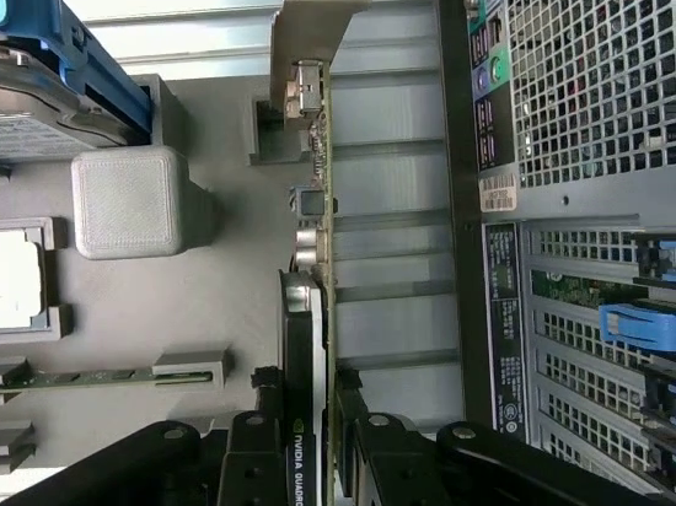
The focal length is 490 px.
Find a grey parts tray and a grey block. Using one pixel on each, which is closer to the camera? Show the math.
Grey parts tray: at (199, 306), depth ~ 26.7 cm
Grey block: at (130, 200), depth ~ 12.5 cm
Compare the depths: 12.5 < 26.7
Closer to the camera: grey block
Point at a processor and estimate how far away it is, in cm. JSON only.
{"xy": [3, 281], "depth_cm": 24.6}
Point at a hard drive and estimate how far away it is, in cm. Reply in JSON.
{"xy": [3, 109], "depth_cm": 15.2}
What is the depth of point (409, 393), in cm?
27.5
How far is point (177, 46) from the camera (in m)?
0.269
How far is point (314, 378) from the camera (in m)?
0.142
